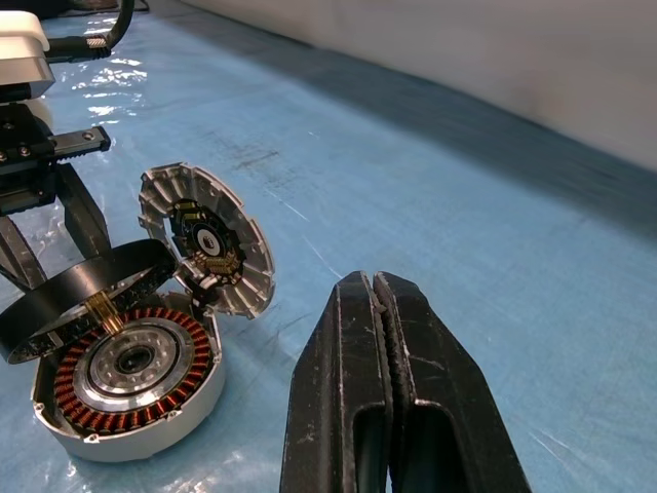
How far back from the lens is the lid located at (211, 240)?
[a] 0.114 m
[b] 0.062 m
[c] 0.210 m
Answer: [c] 0.210 m
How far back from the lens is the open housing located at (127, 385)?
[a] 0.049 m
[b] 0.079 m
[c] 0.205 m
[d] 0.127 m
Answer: [c] 0.205 m
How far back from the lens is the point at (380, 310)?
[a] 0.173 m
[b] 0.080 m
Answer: [b] 0.080 m
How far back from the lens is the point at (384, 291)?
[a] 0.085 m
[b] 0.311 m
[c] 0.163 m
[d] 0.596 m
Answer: [a] 0.085 m
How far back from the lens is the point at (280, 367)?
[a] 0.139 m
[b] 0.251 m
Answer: [b] 0.251 m
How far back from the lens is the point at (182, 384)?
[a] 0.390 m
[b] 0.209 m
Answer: [b] 0.209 m
